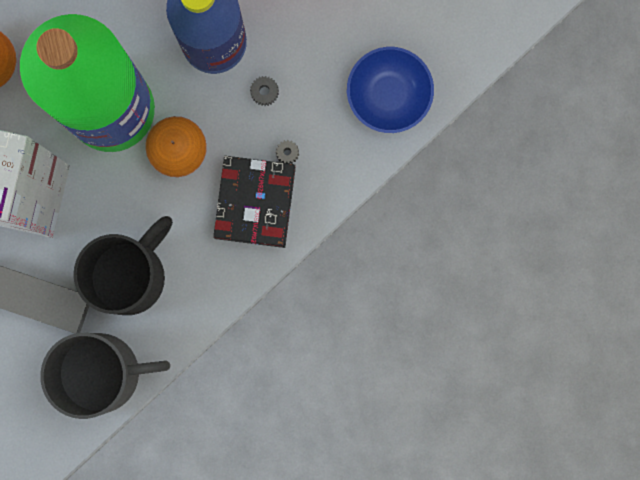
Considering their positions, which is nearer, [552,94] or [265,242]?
[265,242]

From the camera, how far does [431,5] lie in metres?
1.48

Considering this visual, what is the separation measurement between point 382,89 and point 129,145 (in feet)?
0.84

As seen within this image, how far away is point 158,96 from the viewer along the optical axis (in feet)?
4.83

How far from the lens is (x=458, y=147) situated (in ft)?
7.25

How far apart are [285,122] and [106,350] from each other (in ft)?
0.94

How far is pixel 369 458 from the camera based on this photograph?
2180mm

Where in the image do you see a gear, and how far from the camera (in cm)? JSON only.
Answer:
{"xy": [267, 97], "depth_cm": 146.0}

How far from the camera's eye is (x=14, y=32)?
4.848 ft

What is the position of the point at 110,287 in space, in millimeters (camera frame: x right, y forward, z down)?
(-207, 1457, 47)

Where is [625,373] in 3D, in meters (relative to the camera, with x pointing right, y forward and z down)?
(0.454, 2.189, 0.198)

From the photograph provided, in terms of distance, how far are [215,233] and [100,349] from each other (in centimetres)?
16.3

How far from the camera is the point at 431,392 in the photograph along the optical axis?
218.6cm

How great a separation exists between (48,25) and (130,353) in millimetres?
357

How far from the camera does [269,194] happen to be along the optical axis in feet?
4.72

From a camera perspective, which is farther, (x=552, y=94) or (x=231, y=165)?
(x=552, y=94)

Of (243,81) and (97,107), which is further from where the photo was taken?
(243,81)

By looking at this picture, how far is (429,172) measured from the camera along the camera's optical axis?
7.245 ft
